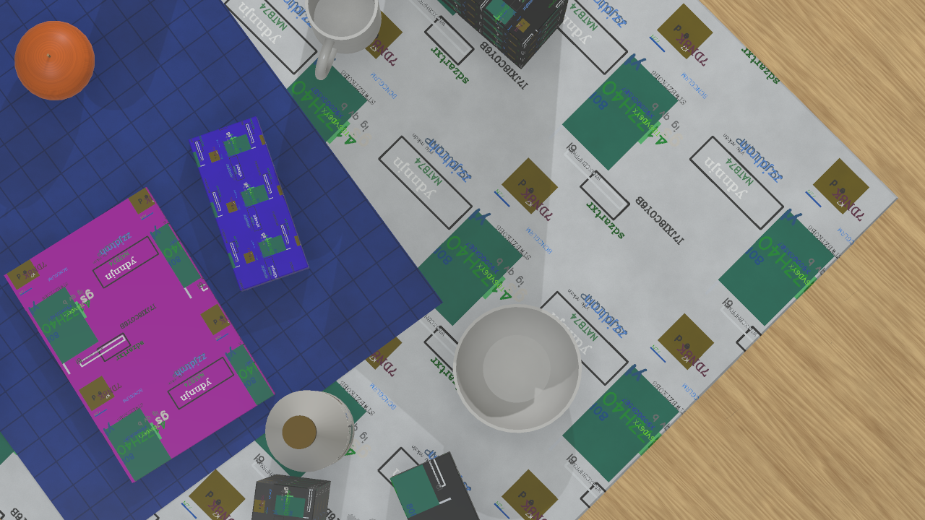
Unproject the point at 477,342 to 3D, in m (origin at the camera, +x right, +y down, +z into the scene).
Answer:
(0.015, 0.082, 2.904)

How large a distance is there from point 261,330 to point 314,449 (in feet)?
0.867

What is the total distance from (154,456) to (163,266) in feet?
0.619

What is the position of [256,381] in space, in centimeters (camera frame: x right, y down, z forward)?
(-20.4, 12.0, 290.5)

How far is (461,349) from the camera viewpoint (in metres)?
2.885

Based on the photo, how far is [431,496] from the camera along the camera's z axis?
9.301 ft

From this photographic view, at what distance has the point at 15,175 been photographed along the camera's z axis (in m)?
2.929

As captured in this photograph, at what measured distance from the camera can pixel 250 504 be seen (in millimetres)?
2913

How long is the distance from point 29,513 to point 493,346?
0.488m

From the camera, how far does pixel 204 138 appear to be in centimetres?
290.5

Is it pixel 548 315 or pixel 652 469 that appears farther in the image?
pixel 652 469

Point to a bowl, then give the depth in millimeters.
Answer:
(517, 368), 2915 millimeters

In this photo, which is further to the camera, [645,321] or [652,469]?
[652,469]

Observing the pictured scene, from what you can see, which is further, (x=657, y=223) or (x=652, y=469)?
(x=652, y=469)

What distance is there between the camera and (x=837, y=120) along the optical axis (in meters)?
3.735

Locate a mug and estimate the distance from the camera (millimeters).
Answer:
(342, 28), 2932 millimeters

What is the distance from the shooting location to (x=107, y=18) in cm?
293.6

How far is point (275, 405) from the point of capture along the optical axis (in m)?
2.728

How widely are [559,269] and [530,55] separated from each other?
0.214m
